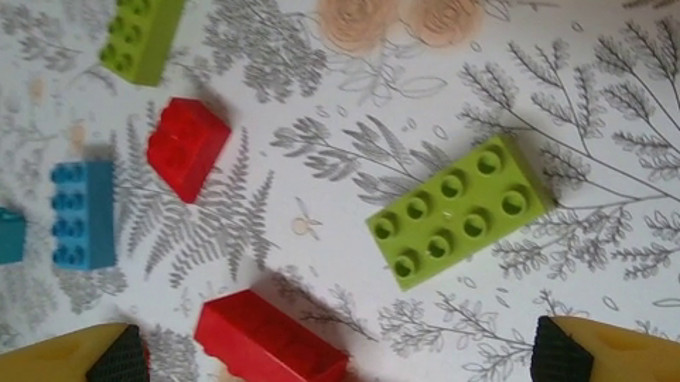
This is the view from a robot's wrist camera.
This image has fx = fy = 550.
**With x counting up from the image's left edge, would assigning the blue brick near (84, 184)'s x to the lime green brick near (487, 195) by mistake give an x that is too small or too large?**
too small

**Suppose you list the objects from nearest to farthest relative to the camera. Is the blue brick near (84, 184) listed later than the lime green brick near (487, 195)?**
yes

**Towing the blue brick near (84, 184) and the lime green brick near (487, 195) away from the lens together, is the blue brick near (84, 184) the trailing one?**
no

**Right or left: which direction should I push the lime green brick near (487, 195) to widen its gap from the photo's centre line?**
right

